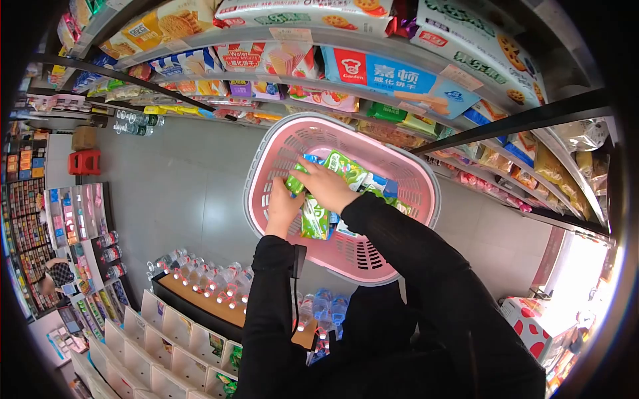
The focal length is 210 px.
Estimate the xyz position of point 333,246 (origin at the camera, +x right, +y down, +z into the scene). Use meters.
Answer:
(0.058, 0.141, 0.544)

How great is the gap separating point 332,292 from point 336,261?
913 mm

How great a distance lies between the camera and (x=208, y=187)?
1260mm

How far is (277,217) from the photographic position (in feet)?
1.281

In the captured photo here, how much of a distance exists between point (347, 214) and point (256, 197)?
228 mm

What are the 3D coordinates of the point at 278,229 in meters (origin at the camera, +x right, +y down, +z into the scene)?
(-0.064, 0.065, 0.378)

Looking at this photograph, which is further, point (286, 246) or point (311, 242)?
point (311, 242)

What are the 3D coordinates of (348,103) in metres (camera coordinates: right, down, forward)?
(0.094, -0.242, 0.495)

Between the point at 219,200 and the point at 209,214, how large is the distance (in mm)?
170

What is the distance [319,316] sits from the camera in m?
0.991

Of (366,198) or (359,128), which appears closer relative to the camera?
(366,198)

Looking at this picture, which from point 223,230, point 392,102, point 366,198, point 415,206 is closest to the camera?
point 366,198

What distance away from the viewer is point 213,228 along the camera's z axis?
1.324 meters

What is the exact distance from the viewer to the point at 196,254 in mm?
1385

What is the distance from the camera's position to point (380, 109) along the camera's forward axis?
47.1 cm

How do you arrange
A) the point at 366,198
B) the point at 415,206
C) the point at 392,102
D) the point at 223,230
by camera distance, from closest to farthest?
the point at 366,198 → the point at 392,102 → the point at 415,206 → the point at 223,230

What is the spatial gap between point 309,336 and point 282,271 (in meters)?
0.873

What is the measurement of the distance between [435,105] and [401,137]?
13.60 inches

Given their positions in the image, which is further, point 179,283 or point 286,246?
point 179,283

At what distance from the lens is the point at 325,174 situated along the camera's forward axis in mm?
393

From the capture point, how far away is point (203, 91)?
551 millimetres

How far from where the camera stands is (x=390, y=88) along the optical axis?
0.308 m

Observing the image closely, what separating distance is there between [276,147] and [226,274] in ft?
3.370
